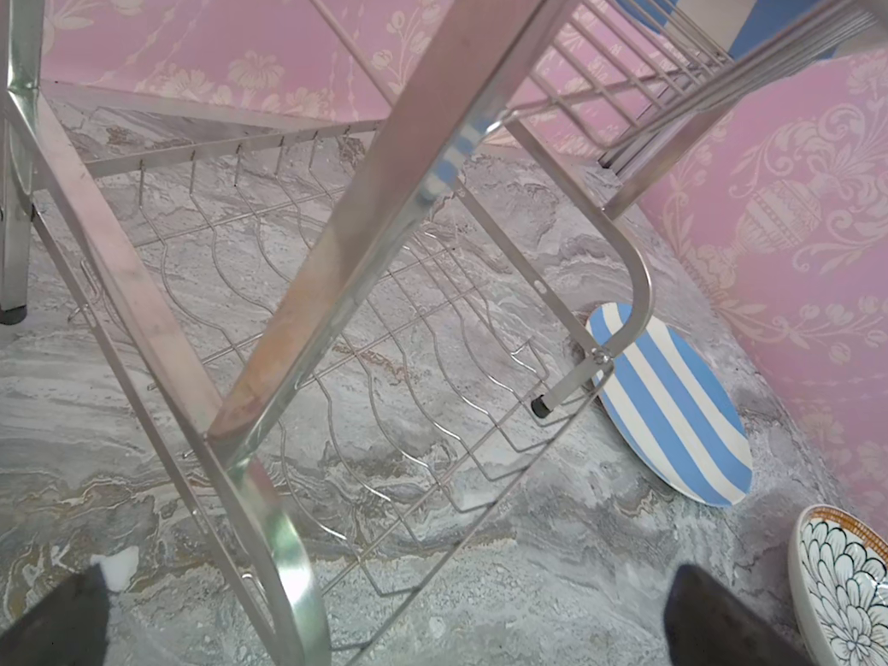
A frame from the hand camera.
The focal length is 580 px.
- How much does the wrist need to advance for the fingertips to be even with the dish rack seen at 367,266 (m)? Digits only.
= 0.04
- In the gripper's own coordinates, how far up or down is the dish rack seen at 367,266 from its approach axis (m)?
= up by 0.04
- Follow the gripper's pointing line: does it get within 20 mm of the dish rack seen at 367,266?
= no
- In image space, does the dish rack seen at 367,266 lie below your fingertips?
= no
